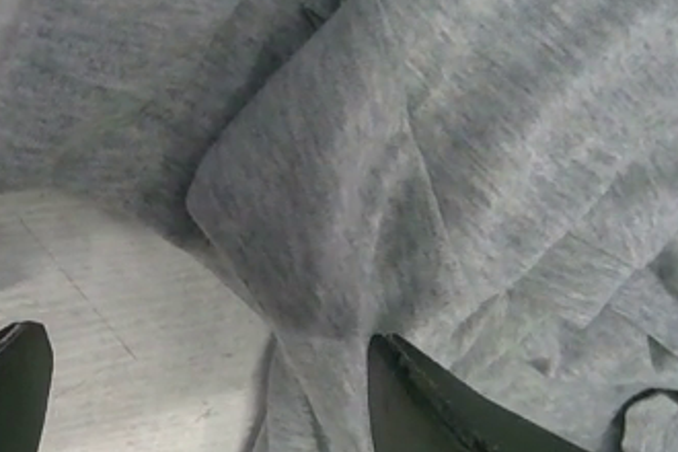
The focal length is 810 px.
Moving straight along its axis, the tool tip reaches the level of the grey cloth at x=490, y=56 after 4.0 centimetres.
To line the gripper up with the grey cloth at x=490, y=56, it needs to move 5.1 centimetres right.
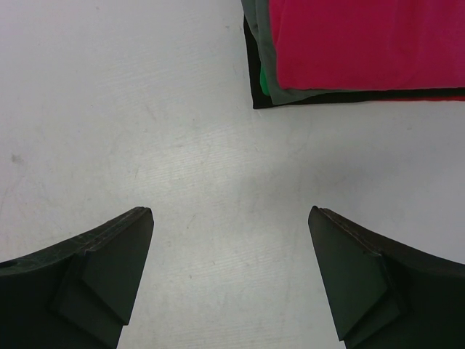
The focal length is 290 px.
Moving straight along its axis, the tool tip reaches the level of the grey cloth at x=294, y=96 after 18.6 centimetres.
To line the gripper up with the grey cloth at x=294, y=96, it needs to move 7.3 centimetres right.
